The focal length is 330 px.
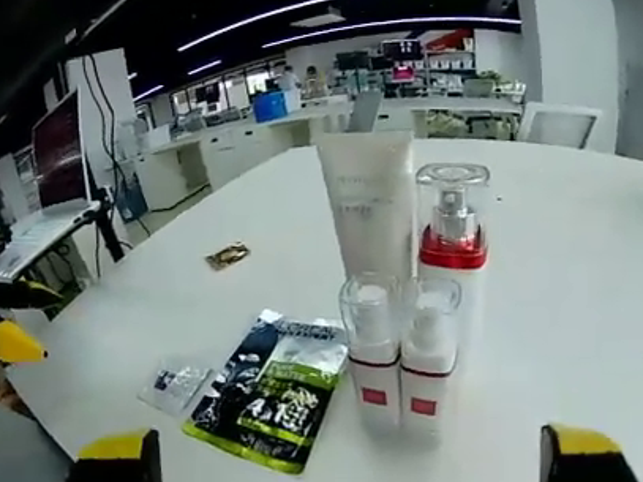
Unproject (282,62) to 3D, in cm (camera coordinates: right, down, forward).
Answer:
(-76.0, -324.8, 537.7)

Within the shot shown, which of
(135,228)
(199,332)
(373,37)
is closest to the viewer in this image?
(199,332)

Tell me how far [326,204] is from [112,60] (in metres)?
4.78

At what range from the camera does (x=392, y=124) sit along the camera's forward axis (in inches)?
88.24

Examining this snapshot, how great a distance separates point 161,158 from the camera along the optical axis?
3456 millimetres

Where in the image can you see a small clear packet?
(177, 383)

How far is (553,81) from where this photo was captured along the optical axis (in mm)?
1819

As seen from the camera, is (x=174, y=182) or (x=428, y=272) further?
(x=174, y=182)

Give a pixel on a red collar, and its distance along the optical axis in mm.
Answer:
(452,247), 165 mm

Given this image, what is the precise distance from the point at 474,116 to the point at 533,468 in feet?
14.00

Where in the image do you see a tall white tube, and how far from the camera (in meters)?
(370, 209), 0.187 meters

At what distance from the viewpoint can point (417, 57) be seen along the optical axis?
4.27 meters

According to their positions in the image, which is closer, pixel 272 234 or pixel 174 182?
pixel 272 234

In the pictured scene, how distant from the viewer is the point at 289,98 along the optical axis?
9.738ft

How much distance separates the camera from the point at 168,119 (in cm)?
552.7

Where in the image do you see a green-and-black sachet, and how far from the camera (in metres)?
[267,389], 0.255 metres

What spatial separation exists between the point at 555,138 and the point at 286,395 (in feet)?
4.14

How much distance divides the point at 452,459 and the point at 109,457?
0.647 feet

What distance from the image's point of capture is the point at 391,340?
15.6 cm

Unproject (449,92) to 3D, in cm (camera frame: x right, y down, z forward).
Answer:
(181.2, -225.6, 431.1)

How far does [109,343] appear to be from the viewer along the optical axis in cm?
35.9

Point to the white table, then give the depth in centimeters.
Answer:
(623,302), 24.4 centimeters
